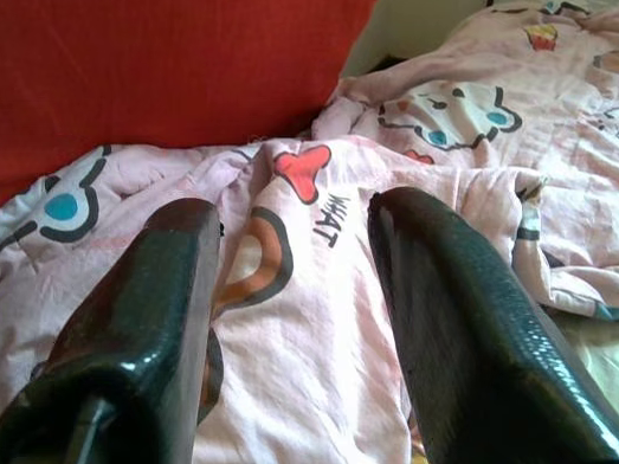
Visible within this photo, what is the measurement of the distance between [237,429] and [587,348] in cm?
32.6

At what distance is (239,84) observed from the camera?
0.522 meters

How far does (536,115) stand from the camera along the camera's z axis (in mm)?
693

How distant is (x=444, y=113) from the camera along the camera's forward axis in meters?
0.685

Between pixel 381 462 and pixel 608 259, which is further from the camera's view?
pixel 608 259

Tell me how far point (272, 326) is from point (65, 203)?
215 mm

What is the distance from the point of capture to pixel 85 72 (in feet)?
1.180

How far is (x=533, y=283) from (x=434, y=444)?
0.395m

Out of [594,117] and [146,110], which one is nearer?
[146,110]

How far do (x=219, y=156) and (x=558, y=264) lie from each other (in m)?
0.348

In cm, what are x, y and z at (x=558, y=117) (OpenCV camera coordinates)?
(34.8, -16.1, 68.6)

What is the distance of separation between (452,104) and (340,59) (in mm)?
177

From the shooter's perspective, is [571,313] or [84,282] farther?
[571,313]

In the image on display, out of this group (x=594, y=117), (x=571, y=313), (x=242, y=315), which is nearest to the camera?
(x=242, y=315)

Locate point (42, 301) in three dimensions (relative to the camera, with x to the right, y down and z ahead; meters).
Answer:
(-0.210, 0.054, 0.357)

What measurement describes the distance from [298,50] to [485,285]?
545 mm

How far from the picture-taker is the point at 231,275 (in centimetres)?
35.8

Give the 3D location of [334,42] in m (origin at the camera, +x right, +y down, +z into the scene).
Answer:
(0.030, -0.247, 0.613)

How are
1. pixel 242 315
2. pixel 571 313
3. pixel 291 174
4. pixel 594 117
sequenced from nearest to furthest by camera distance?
pixel 242 315
pixel 291 174
pixel 571 313
pixel 594 117

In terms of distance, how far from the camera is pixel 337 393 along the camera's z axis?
34.3 cm

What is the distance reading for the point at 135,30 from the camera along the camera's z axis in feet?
1.188

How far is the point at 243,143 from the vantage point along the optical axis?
0.628 m

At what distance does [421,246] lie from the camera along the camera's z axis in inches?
2.95
